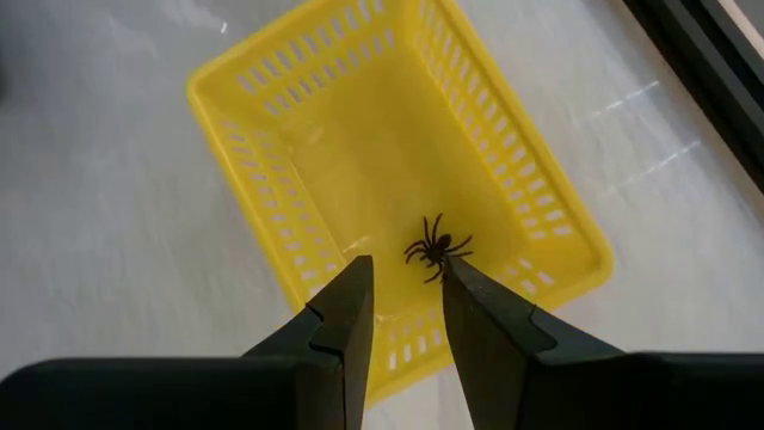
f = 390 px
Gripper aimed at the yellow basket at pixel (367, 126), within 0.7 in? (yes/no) No
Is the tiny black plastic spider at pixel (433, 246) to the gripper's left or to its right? The tiny black plastic spider at pixel (433, 246)? right.
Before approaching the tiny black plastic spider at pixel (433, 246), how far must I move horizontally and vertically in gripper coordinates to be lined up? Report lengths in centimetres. It's 1.6 cm right and 3.0 cm down.
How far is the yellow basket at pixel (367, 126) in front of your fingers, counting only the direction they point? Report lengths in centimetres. 11.4 cm forward.
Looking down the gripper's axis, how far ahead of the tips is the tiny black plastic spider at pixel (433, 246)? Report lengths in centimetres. 8.3 cm along the approach axis.
